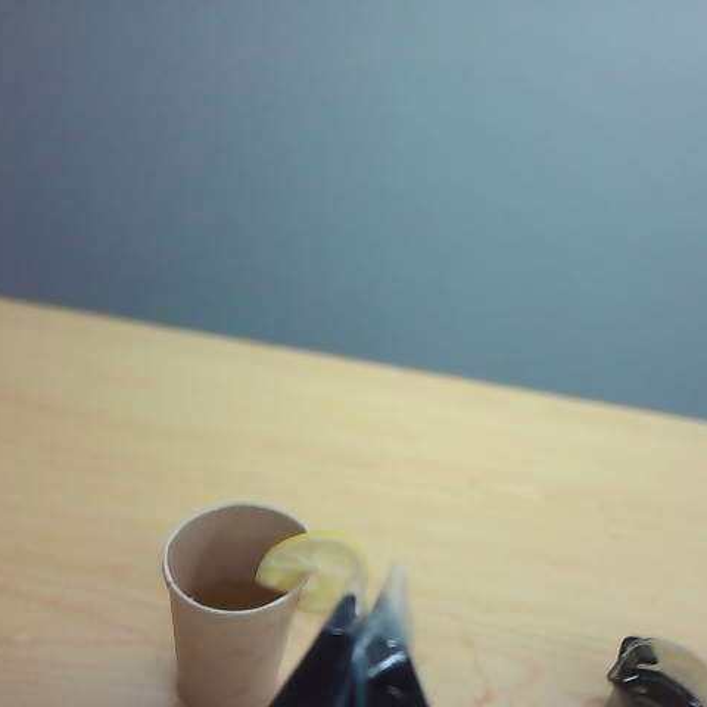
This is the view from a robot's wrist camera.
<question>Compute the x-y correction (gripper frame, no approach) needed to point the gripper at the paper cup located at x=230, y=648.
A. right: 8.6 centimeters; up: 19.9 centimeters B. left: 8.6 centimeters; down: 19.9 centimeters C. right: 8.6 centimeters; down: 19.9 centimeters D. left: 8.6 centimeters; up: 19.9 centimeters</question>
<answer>B. left: 8.6 centimeters; down: 19.9 centimeters</answer>
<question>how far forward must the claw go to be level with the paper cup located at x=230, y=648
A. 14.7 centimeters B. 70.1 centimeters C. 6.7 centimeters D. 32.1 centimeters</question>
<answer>A. 14.7 centimeters</answer>
